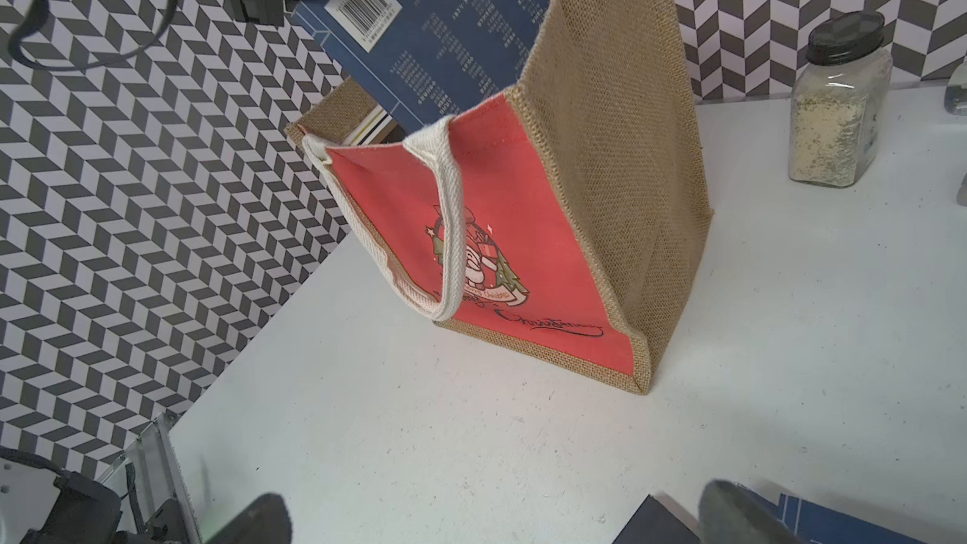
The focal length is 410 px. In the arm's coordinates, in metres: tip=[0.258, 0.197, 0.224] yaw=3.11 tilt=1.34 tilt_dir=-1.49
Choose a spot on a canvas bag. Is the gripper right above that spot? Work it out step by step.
Canvas bag: at (561, 177)
Spot straight below the gripper: below the image
Error right in the image: about 0.044 m
Error up in the image: about 0.138 m
Image right, in the arm's axes = (cos(yaw), sin(yaw)) = (cos(3.11), sin(3.11)) = (-1.000, 0.032)
Image up, in the arm's axes = (-sin(yaw), cos(yaw)) = (-0.032, -1.000)
Move = error right * image right + error up * image up = 0.044 * (-1.000, 0.032) + 0.138 * (-0.032, -1.000) = (-0.048, -0.137) m
Target = tip + move = (0.258, 0.197) + (-0.048, -0.137) = (0.210, 0.060) m
Distance to move = sqrt((-0.048)^2 + (-0.137)^2) = 0.145 m
Lined up (within 0.02 m)? 0.145 >= 0.02, so no
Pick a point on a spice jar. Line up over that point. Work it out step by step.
Spice jar: at (842, 85)
Spot straight below the gripper: below the image
Error right in the image: about 0.247 m
Error up in the image: about 0.274 m
Image right, in the arm's axes = (cos(yaw), sin(yaw)) = (cos(3.11), sin(3.11)) = (-1.000, 0.032)
Image up, in the arm's axes = (-sin(yaw), cos(yaw)) = (-0.032, -1.000)
Move = error right * image right + error up * image up = 0.247 * (-1.000, 0.032) + 0.274 * (-0.032, -1.000) = (-0.256, -0.266) m
Target = tip + move = (0.258, 0.197) + (-0.256, -0.266) = (0.002, -0.069) m
Distance to move = sqrt((-0.256)^2 + (-0.266)^2) = 0.369 m
Lined up before moving (within 0.02 m)? 0.369 >= 0.02, so no
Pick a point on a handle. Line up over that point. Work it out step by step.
Handle: at (427, 144)
Spot straight below the gripper: below the image
Error right in the image: about -0.013 m
Error up in the image: about 0.157 m
Image right, in the arm's axes = (cos(yaw), sin(yaw)) = (cos(3.11), sin(3.11)) = (-1.000, 0.032)
Image up, in the arm's axes = (-sin(yaw), cos(yaw)) = (-0.032, -1.000)
Move = error right * image right + error up * image up = -0.013 * (-1.000, 0.032) + 0.157 * (-0.032, -1.000) = (0.008, -0.157) m
Target = tip + move = (0.258, 0.197) + (0.008, -0.157) = (0.266, 0.040) m
Distance to move = sqrt(0.008^2 + (-0.157)^2) = 0.157 m
Lined up before moving (within 0.02 m)? 0.157 >= 0.02, so no
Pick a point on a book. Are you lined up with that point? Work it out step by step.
Book: at (427, 27)
Spot straight below the gripper: below the image
Error right in the image: about -0.006 m
Error up in the image: about 0.254 m
Image right, in the arm's axes = (cos(yaw), sin(yaw)) = (cos(3.11), sin(3.11)) = (-1.000, 0.032)
Image up, in the arm's axes = (-sin(yaw), cos(yaw)) = (-0.032, -1.000)
Move = error right * image right + error up * image up = -0.006 * (-1.000, 0.032) + 0.254 * (-0.032, -1.000) = (-0.002, -0.254) m
Target = tip + move = (0.258, 0.197) + (-0.002, -0.254) = (0.256, -0.057) m
Distance to move = sqrt((-0.002)^2 + (-0.254)^2) = 0.254 m
Lined up (within 0.02 m)? 0.254 >= 0.02, so no
